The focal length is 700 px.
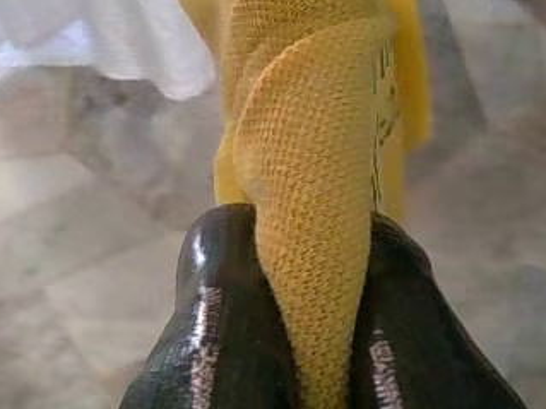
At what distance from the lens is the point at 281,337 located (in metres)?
0.065

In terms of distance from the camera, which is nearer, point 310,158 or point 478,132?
point 310,158

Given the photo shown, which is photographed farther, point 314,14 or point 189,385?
point 314,14

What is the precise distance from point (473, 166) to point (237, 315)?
91.0 centimetres

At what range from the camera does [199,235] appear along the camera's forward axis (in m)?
0.080

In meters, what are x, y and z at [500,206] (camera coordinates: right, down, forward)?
(0.294, 0.003, 0.906)

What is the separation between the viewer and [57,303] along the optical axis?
831 mm

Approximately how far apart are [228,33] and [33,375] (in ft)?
2.564

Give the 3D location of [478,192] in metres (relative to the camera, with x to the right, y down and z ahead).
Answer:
(0.267, -0.015, 0.913)

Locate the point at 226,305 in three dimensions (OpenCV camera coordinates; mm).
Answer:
(-4, 9, 64)

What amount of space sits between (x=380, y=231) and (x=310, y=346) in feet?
0.052

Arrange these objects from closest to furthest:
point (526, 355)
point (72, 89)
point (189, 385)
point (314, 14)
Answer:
point (189, 385), point (314, 14), point (526, 355), point (72, 89)

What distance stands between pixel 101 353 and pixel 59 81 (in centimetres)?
43.6

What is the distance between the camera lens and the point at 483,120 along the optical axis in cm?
96.9

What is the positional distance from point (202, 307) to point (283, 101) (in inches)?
1.02

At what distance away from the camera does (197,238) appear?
0.080m

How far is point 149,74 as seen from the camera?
3.153 feet

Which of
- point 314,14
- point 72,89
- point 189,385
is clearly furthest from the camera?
point 72,89

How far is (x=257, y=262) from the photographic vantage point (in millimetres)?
71

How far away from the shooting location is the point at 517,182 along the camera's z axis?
92.2 centimetres

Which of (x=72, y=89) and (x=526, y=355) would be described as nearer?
(x=526, y=355)

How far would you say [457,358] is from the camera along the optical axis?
0.203ft

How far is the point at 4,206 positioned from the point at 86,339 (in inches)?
8.81
